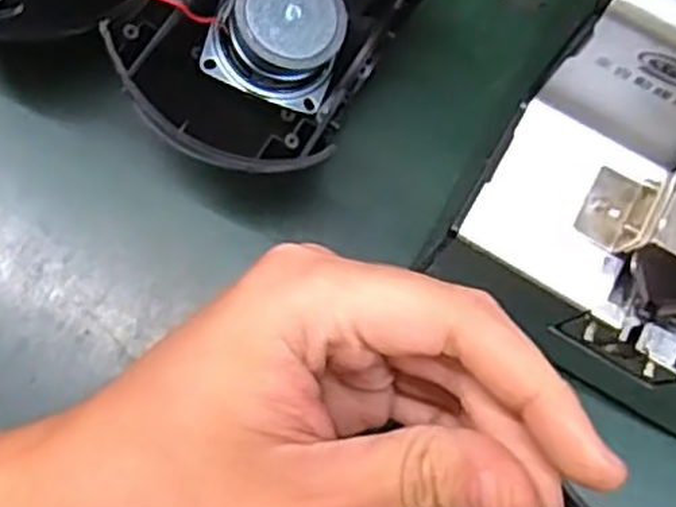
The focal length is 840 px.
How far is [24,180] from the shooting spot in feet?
1.079

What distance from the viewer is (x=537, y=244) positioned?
0.265 m

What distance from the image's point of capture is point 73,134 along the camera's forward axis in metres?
0.334

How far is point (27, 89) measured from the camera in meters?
0.333

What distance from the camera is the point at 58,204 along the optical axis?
1.077 feet

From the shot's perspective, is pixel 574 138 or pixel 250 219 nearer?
pixel 574 138

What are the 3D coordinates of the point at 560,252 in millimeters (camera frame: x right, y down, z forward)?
(68, -1, 264)

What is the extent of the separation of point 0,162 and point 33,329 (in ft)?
0.229

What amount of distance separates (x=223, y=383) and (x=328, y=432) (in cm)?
2.9

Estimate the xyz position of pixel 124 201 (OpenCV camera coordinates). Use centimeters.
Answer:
(-8.6, -2.1, 33.1)

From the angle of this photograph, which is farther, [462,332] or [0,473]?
[0,473]

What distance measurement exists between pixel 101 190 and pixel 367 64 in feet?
0.390

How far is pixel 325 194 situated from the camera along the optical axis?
0.344 meters

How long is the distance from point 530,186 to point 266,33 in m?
0.110

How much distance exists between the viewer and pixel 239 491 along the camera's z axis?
0.197m

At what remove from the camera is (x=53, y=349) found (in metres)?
0.316

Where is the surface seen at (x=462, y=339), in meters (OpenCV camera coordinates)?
(0.027, 0.018, 0.192)

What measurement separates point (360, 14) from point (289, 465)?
8.04 inches

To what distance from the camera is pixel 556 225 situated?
0.265 m

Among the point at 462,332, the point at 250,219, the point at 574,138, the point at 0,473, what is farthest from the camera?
the point at 250,219

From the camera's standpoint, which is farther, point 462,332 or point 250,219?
point 250,219

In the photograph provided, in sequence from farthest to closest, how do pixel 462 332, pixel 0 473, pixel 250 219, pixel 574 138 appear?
pixel 250 219 → pixel 574 138 → pixel 0 473 → pixel 462 332

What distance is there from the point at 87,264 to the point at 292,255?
151 mm
